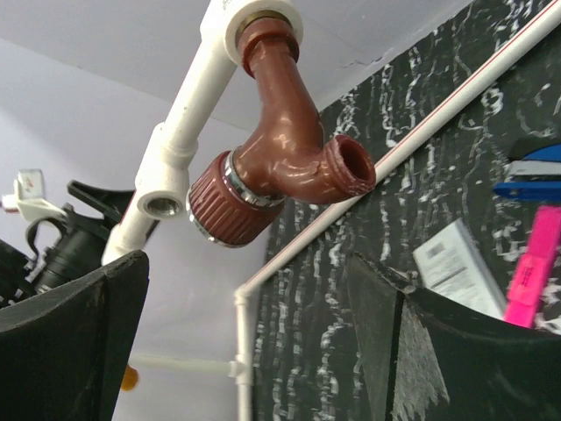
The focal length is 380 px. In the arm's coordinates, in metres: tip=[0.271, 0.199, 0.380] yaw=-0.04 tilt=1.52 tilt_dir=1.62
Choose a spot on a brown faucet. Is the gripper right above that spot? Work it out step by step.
Brown faucet: at (280, 148)
Spot straight below the gripper: right of the image
Offset right in the image ≈ 0.037 m, ignoring height (the point only appears left of the landing spot because of the viewpoint)
Offset up in the image ≈ 0.025 m
Image right, in the arm's axes = (cos(yaw), sin(yaw)) = (cos(-0.04), sin(-0.04)) = (0.999, -0.040)
Image up, in the arm's axes = (-sin(yaw), cos(yaw)) = (0.040, 0.999)
Move = offset right × image right + offset up × image up = 0.037 × (0.999, -0.040) + 0.025 × (0.040, 0.999) = (0.038, 0.023) m
Target = tip + move = (0.271, 0.199) + (0.038, 0.023) = (0.309, 0.222) m
Distance to move = √(0.038² + 0.023²) = 0.044 m
Lined up (within 0.02 m)? 0.044 ≥ 0.02, so no
